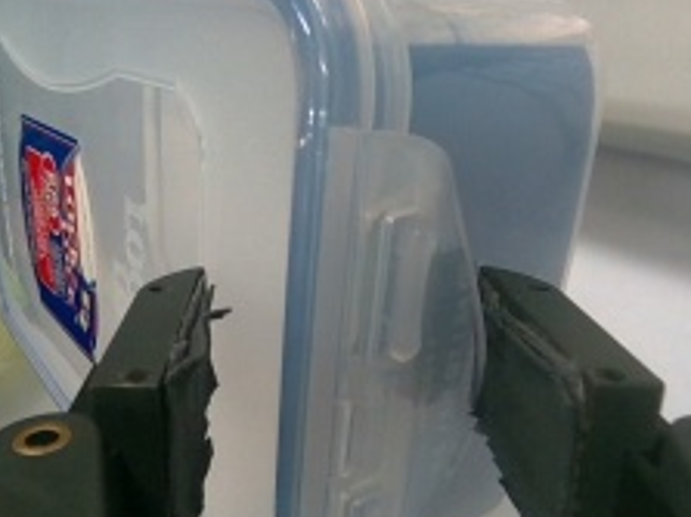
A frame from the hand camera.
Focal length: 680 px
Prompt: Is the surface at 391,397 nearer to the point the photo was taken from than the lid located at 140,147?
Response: Yes

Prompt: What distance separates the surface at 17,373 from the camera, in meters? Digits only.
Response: 0.377

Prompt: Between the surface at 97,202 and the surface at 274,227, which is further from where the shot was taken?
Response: surface at 97,202

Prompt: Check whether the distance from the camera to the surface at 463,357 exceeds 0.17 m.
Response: No

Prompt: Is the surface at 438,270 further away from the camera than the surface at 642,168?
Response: No

